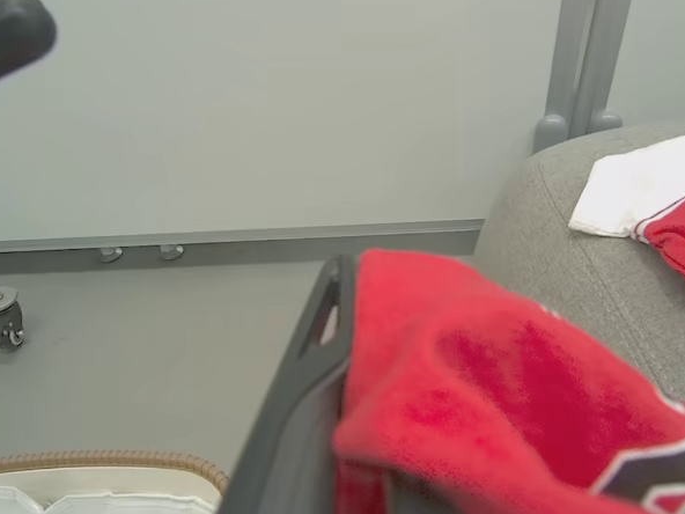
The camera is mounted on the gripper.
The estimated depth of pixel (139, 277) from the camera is 88 cm.
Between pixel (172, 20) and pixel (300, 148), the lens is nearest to pixel (172, 20).
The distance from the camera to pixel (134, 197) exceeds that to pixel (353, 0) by 16 cm.
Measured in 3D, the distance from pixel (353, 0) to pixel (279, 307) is 41 cm.
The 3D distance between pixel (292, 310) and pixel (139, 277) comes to 26 cm.
